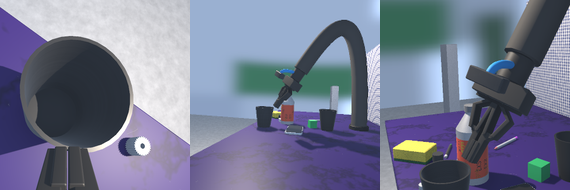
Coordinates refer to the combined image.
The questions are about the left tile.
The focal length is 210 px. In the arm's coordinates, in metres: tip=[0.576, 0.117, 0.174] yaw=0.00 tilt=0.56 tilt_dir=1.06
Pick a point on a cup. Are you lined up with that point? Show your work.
Cup: at (76, 94)
Going straight down, the gripper lands at: (40, 159)
Gap right in the picture ≈ 0.033 m
Gap up in the picture ≈ 0.068 m
Picture right, in the arm's axes = (cos(yaw), sin(yaw)) = (cos(0.00), sin(0.00)) = (1.000, 0.000)
Picture up, in the arm's axes = (-sin(yaw), cos(yaw)) = (0.000, 1.000)
Move = gap right * picture right + gap up * picture up = 0.033 * (1.000, 0.000) + 0.068 * (0.000, 1.000) = (0.033, 0.068) m
Target = tip + move = (0.576, 0.117) + (0.033, 0.068) = (0.609, 0.185) m
Distance to move = sqrt(0.033^2 + 0.068^2) = 0.076 m
Lined up (within 0.02 m)? 0.076 >= 0.02, so no
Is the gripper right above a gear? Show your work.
Gear: at (138, 146)
Going straight down, the gripper lands at: (40, 159)
Gap right in the picture ≈ 0.105 m
Gap up in the picture ≈ 0.014 m
Picture right, in the arm's axes = (cos(yaw), sin(yaw)) = (cos(0.00), sin(0.00)) = (1.000, 0.000)
Picture up, in the arm's axes = (-sin(yaw), cos(yaw)) = (0.000, 1.000)
Move = gap right * picture right + gap up * picture up = 0.105 * (1.000, 0.000) + 0.014 * (0.000, 1.000) = (0.105, 0.014) m
Target = tip + move = (0.576, 0.117) + (0.105, 0.014) = (0.681, 0.131) m
Distance to move = sqrt(0.105^2 + 0.014^2) = 0.106 m
Lined up (within 0.02 m)? 0.106 >= 0.02, so no
